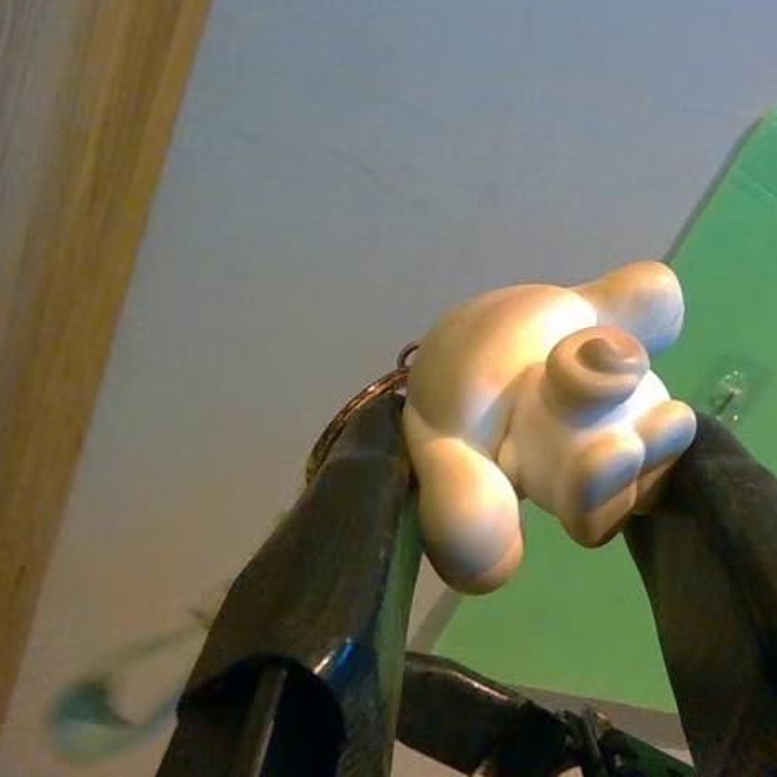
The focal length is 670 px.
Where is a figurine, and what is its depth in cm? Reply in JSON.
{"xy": [540, 406], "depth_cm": 8.1}
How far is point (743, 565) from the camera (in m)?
0.07
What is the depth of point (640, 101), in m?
0.37
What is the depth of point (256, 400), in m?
0.43
